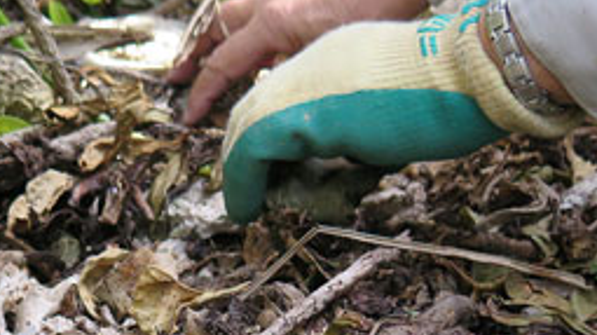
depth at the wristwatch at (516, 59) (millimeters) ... 659
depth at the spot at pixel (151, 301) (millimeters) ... 598
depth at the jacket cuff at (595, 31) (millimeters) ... 626
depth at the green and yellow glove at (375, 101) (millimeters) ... 685
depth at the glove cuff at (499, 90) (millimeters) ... 666
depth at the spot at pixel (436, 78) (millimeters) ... 689
